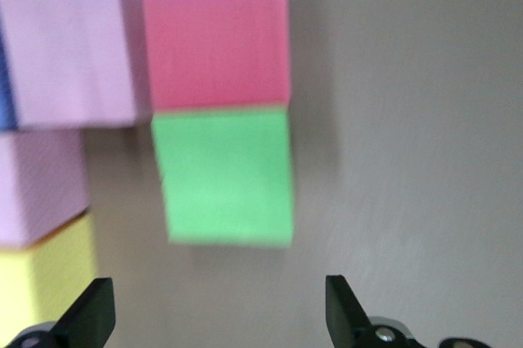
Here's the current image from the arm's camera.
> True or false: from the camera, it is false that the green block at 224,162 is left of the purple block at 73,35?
True.
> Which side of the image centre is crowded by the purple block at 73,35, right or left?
Left.
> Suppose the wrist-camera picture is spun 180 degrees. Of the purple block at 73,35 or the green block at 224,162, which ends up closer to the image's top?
The green block.
